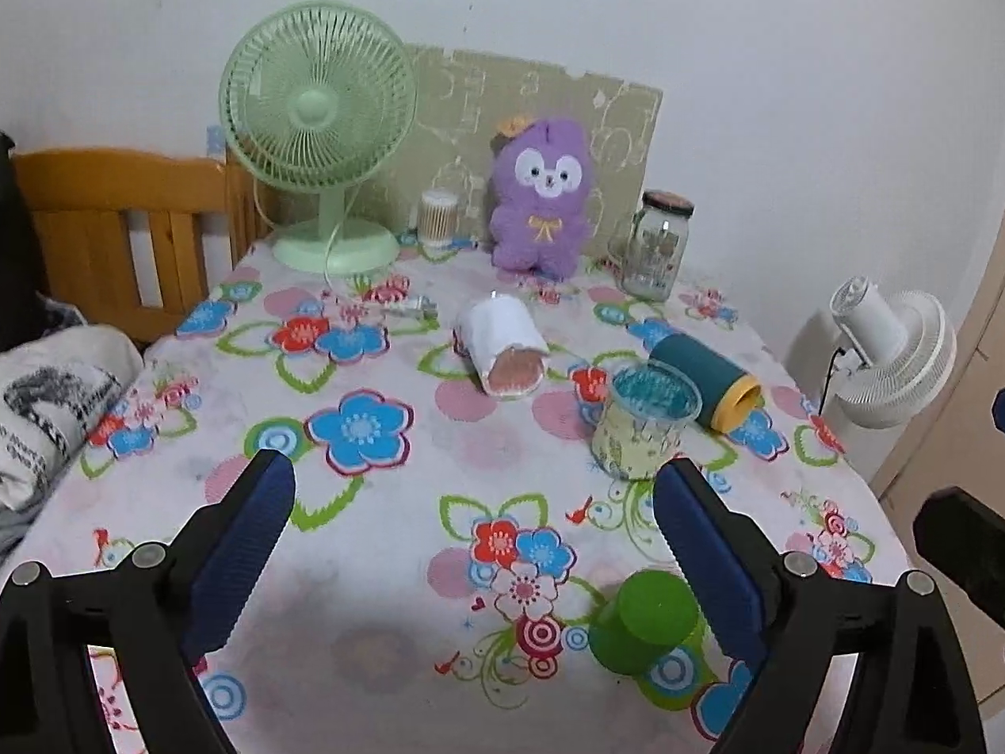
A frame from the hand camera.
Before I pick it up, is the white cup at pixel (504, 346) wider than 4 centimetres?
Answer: yes
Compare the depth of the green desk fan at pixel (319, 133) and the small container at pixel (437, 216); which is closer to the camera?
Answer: the green desk fan
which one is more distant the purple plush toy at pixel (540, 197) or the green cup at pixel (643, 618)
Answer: the purple plush toy
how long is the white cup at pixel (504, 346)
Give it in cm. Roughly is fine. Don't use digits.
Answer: ten centimetres
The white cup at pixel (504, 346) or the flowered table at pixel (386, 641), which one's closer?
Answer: the flowered table
